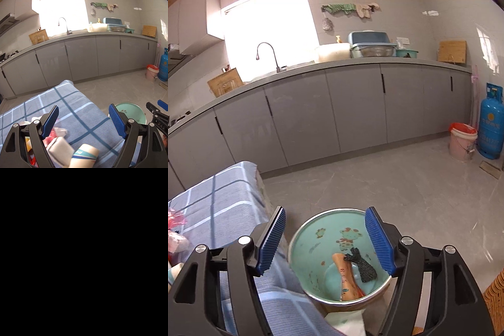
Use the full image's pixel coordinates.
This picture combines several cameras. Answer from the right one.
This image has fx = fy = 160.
the mint-green enamel basin at pixel (x=310, y=242) z-depth ... 35.4cm
dist the orange wrapper at pixel (x=347, y=279) to the mint-green enamel basin at pixel (x=310, y=242) ... 15.2cm
point (x=402, y=125) or the orange wrapper at pixel (x=347, y=279) in front ... the orange wrapper at pixel (x=347, y=279)
